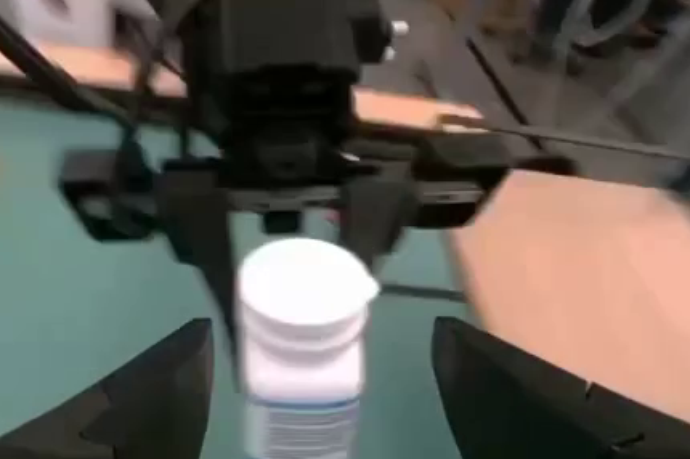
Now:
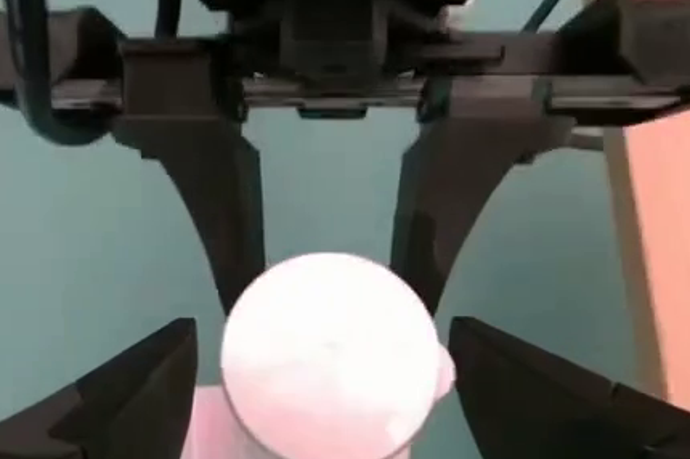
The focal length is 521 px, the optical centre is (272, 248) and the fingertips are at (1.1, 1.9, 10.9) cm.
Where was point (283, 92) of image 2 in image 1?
[255, 195]
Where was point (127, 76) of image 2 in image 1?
[163, 186]
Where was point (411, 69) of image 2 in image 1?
[326, 182]
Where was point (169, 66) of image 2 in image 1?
[193, 174]
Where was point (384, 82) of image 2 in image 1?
[315, 187]
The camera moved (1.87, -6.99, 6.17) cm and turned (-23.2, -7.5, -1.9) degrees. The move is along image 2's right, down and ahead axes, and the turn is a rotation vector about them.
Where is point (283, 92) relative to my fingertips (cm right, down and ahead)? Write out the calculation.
Match in image 1: (255, 195)
Lens distortion: small
With the camera's turn undone = (255, 195) rotated by (23.2, 7.5, 1.9) degrees = (333, -41)
Disparity in y = -41 - 92 = -133 px
Pixels from centre = -41 - 248 = -289 px
Depth = (focal length · move down - pixels from centre · move ahead) / disparity = (521 · (-6.99) - (-289) · 6.17) / (-133) = (-3641.79 - (-1783.13)) / (-133) = -1858.66 / (-133) = 14.0 cm
Right of the camera = (x - centre x) · depth / focal length = (283 - 272) · 14.0 / 521 = 0.3 cm
Down from the camera = (y - centre y) · depth / focal length = (92 - 248) · 14.0 / 521 = -4.2 cm
From the fingertips = (right, down, depth) - fingertips = (0.3, -4.2, 14.0) - (1.1, 1.9, 10.9) = (-0.8, -6.1, 3.1) cm
Between the fingers? no
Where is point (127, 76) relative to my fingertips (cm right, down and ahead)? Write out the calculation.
Match in image 1: (163, 186)
Lens distortion: small
With the camera's turn undone = (163, 186) rotated by (23.2, 7.5, 1.9) degrees = (229, -52)
Disparity in y = -52 - 76 = -128 px
Pixels from centre = -52 - 248 = -300 px
Depth = (focal length · move down - pixels from centre · move ahead) / disparity = (521 · (-6.99) - (-300) · 6.17) / (-128) = (-3641.79 - (-1851)) / (-128) = -1790.79 / (-128) = 14.0 cm
Right of the camera = (x - centre x) · depth / focal length = (127 - 272) · 14.0 / 521 = -3.9 cm
Down from the camera = (y - centre y) · depth / focal length = (76 - 248) · 14.0 / 521 = -4.6 cm
From the fingertips = (right, down, depth) - fingertips = (-3.9, -4.6, 14.0) - (1.1, 1.9, 10.9) = (-5.0, -6.5, 3.1) cm
Between the fingers? no
